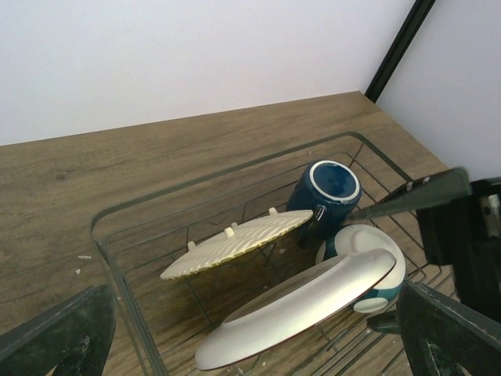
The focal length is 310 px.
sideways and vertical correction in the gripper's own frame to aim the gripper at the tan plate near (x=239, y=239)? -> Left by 1.4 centimeters, then down by 8.5 centimeters.
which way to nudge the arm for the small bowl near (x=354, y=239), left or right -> right
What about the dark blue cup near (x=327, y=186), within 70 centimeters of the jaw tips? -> Yes.
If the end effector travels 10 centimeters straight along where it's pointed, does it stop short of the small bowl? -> Yes.
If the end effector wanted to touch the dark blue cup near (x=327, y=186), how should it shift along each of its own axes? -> Right by 9.7 centimeters, then down by 9.5 centimeters, then forward by 30.2 centimeters.
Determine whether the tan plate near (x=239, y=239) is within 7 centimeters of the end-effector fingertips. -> No.
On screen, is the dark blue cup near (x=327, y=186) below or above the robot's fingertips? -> Above.
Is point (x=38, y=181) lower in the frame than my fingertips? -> No.
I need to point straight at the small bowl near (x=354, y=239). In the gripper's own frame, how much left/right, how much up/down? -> Right by 12.5 centimeters, then down by 14.5 centimeters.
